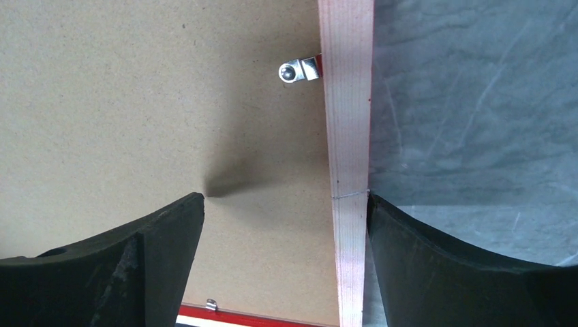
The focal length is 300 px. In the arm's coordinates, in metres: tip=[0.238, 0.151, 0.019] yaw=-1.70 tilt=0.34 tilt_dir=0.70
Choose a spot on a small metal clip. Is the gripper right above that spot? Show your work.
Small metal clip: pixel (211, 303)
Spot straight below the gripper: (287, 188)
Offset right in the picture ≈ -0.065 m
Offset up in the picture ≈ -0.134 m
Picture right, in the arm's axes = (cos(yaw), sin(yaw)) = (cos(-1.70), sin(-1.70)) = (-0.129, -0.992)
Picture up, in the arm's axes = (-sin(yaw), cos(yaw)) = (0.992, -0.129)
Move = offset right × picture right + offset up × picture up = -0.065 × (-0.129, -0.992) + (-0.134) × (0.992, -0.129) = (-0.125, 0.082) m
Goal = tip + move = (0.238, 0.151) + (-0.125, 0.082) = (0.113, 0.233) m
Distance to move = √((-0.125)² + 0.082²) = 0.149 m
Lined up (within 0.02 m)? 0.149 ≥ 0.02, so no
